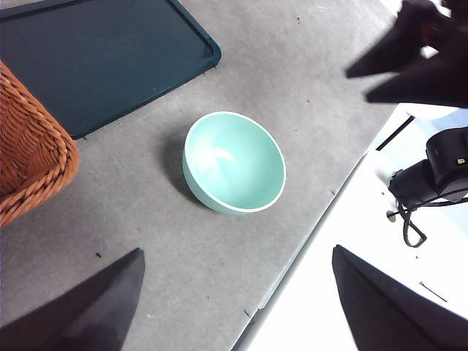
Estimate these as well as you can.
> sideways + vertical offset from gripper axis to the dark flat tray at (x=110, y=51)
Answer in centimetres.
15.6 left; 7.1 up
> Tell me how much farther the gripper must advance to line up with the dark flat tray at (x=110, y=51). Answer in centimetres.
32.3
